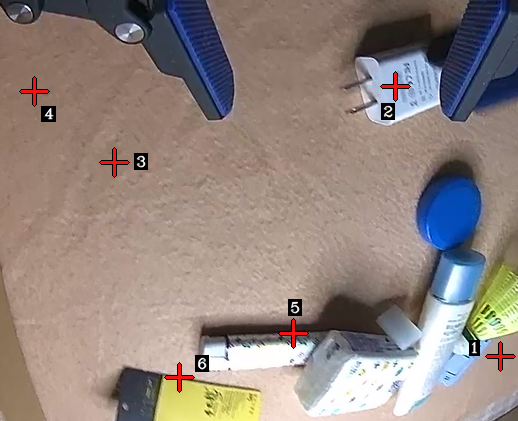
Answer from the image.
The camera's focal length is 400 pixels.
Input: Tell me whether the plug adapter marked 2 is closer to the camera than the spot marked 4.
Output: no
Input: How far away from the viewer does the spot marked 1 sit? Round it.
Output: 34 centimeters
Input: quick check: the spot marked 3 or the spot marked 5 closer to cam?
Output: the spot marked 3
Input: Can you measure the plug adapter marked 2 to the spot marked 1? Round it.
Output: 32 centimeters
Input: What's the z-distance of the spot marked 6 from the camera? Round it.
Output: 22 centimeters
